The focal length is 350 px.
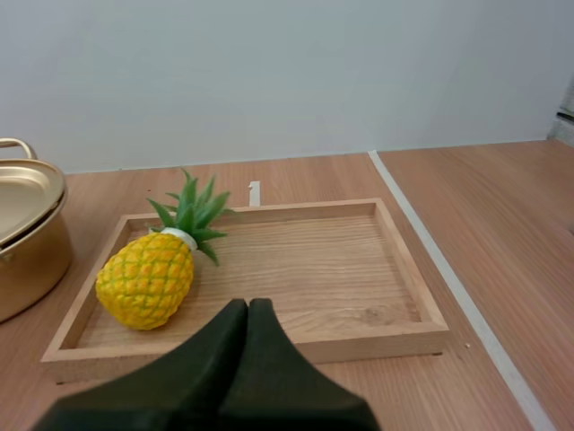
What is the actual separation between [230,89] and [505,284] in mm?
359

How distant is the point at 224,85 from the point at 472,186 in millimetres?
321

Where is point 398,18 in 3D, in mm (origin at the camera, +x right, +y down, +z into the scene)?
(126, -231, 396)

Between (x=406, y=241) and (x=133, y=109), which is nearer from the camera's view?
(x=406, y=241)

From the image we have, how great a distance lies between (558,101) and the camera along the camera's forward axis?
47.4cm

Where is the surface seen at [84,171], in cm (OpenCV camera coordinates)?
(-28.1, -6.5, 47.4)

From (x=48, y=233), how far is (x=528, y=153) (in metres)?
0.566

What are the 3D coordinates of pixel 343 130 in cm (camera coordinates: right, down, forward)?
(7.3, -12.0, 47.1)

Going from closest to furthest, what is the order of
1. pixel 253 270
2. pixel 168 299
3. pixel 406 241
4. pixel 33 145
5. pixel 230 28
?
pixel 168 299 < pixel 253 270 < pixel 406 241 < pixel 230 28 < pixel 33 145

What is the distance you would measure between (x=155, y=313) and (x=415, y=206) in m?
0.281

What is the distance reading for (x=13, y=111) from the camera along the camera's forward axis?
1.379 ft

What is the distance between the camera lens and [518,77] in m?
0.450

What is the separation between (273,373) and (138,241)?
20.4cm

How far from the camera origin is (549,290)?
277 millimetres

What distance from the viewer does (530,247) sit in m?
0.319

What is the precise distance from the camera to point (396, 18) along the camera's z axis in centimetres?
39.6

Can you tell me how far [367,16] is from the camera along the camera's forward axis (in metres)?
0.392

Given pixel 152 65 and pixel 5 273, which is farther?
pixel 152 65

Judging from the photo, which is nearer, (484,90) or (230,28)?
(230,28)

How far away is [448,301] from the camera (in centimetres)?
27.2

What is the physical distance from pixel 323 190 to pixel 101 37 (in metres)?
0.302

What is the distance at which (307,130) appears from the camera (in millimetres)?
466

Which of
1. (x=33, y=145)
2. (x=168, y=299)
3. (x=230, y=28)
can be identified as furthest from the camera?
(x=33, y=145)
